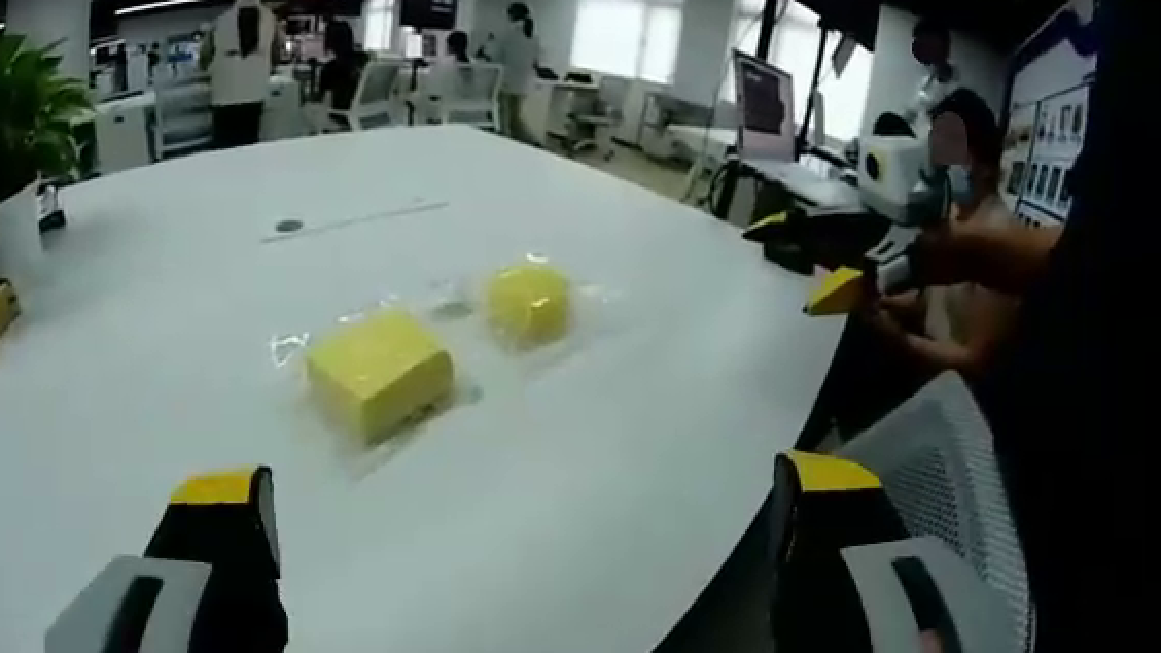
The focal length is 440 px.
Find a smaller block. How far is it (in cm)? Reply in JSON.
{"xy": [528, 301], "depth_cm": 38.5}
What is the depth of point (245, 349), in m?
0.316
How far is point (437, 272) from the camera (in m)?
0.478
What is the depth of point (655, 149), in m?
4.875
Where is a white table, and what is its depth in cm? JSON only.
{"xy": [167, 287], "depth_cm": 36.4}
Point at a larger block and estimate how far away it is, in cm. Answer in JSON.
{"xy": [379, 369], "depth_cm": 27.2}
